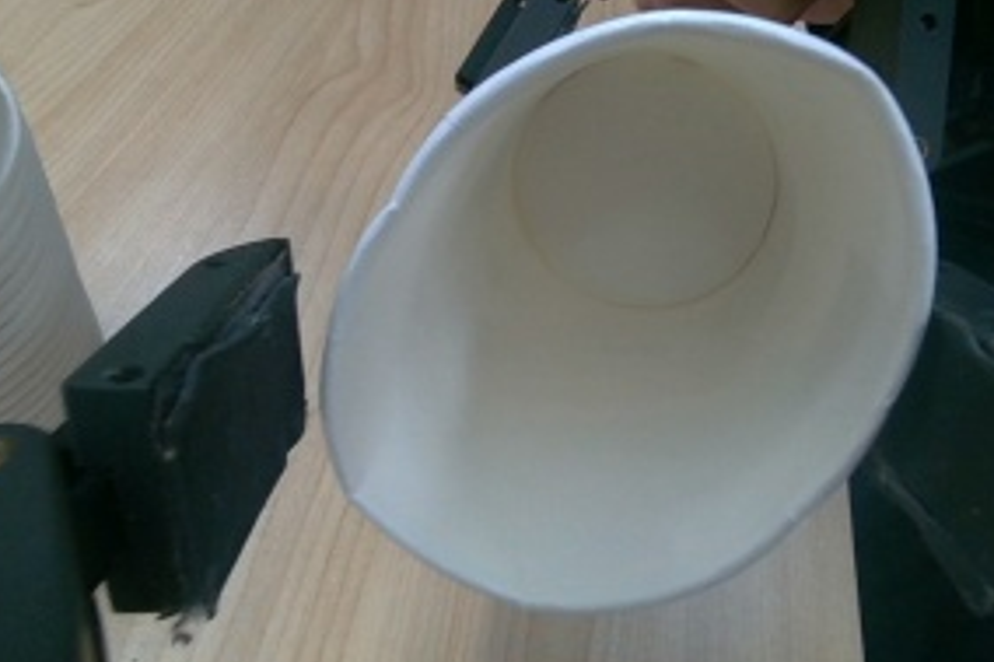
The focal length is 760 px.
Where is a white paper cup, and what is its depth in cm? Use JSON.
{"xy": [638, 292], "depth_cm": 14.3}
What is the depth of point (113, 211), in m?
0.26
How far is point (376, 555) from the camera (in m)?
0.22
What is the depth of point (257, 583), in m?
0.20
